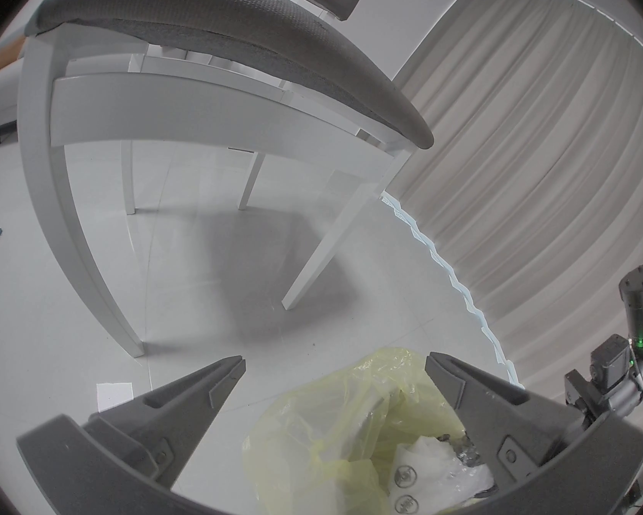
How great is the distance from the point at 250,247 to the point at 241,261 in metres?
0.059

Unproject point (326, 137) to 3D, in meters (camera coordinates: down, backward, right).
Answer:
(-0.104, -0.156, 0.004)

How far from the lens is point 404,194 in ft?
4.816

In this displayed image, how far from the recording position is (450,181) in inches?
46.64

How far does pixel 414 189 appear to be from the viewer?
4.501ft

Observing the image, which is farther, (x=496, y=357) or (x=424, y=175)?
(x=424, y=175)

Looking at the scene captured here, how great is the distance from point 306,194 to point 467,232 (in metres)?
1.024

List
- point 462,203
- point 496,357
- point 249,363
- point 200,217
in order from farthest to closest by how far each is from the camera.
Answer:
1. point 462,203
2. point 496,357
3. point 200,217
4. point 249,363

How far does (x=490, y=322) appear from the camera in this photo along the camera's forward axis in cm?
94.3

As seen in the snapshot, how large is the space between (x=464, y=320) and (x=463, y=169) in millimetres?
996

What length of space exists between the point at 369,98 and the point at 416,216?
1.472 meters

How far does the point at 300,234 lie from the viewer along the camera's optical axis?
2.259ft

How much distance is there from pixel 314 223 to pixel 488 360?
1133 millimetres

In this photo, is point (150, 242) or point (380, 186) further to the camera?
point (150, 242)

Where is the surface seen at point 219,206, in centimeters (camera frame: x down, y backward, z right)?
(-16.3, -58.6, -32.5)

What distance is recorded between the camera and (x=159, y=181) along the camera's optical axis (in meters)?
0.519

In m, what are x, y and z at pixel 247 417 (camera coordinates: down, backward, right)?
(0.280, -0.279, -0.133)

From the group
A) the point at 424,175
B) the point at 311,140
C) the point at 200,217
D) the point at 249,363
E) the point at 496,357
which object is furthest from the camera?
the point at 424,175

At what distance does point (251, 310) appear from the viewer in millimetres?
425

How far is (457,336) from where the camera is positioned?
763 millimetres

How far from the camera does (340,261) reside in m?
0.699

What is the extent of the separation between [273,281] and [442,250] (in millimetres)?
1177

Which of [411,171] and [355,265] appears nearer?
[355,265]
